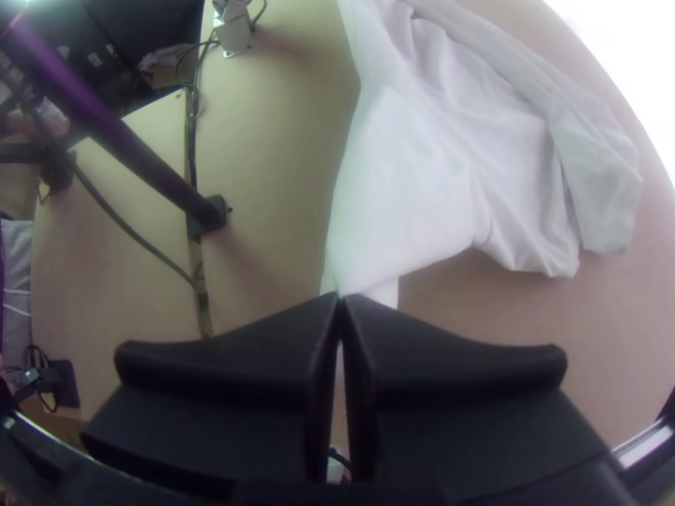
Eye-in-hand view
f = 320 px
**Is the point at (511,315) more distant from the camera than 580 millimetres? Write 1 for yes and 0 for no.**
0

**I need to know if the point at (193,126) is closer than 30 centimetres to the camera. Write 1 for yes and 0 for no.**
0

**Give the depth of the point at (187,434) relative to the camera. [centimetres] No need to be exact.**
Looking through the camera, the point at (187,434) is about 3 centimetres away.

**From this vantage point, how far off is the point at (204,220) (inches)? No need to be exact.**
The range from the camera to the point at (204,220) is 14 inches.

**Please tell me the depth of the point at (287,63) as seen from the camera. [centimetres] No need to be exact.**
In camera coordinates, the point at (287,63) has a depth of 44 centimetres.

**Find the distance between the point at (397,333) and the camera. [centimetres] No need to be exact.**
The point at (397,333) has a depth from the camera of 6 centimetres.

